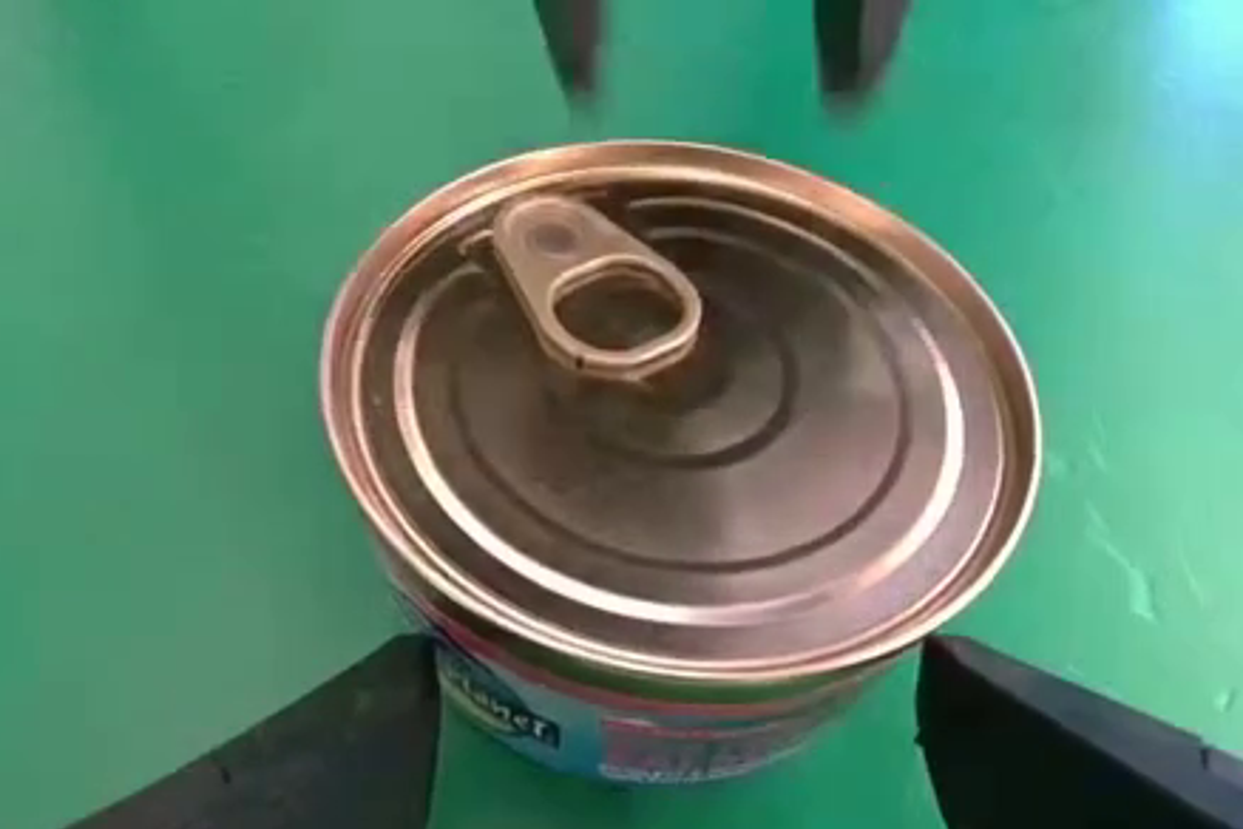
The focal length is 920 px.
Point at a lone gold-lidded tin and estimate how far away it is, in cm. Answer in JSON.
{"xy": [676, 469], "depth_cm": 9.9}
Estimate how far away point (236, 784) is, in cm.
6.8
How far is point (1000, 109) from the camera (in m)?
0.231
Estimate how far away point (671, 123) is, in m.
0.215
